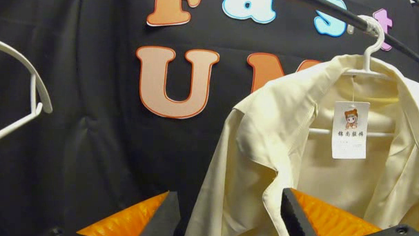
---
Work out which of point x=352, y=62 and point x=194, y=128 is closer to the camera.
point x=352, y=62
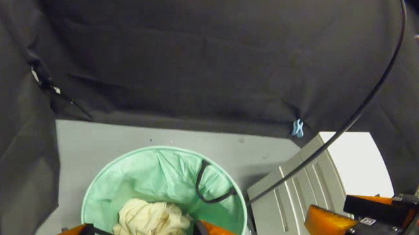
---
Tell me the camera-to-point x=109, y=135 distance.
1016 millimetres
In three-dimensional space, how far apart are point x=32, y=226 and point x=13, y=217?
141 millimetres
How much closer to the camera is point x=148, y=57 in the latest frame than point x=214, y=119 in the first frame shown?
122 millimetres
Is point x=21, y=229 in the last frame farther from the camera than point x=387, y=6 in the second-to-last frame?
nope
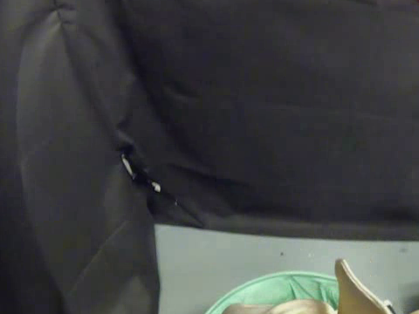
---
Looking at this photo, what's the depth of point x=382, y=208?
902 millimetres
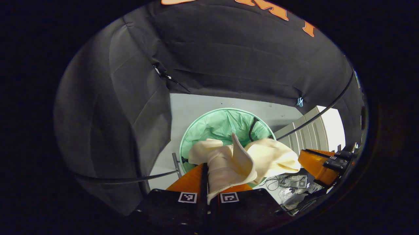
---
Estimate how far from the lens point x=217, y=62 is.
648 millimetres
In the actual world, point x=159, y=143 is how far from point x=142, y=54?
791 millimetres
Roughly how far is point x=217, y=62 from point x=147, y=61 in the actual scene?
514 millimetres
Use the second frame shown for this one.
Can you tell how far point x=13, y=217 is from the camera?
430 millimetres
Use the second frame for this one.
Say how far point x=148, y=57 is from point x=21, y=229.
975 millimetres
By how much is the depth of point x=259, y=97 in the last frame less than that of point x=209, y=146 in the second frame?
213 millimetres
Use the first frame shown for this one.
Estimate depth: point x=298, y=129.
272 millimetres
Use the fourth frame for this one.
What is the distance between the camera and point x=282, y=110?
981 millimetres
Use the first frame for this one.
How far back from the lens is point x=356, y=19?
212 millimetres
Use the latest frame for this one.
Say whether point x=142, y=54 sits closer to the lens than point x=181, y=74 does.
yep
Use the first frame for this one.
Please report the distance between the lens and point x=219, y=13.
810 millimetres
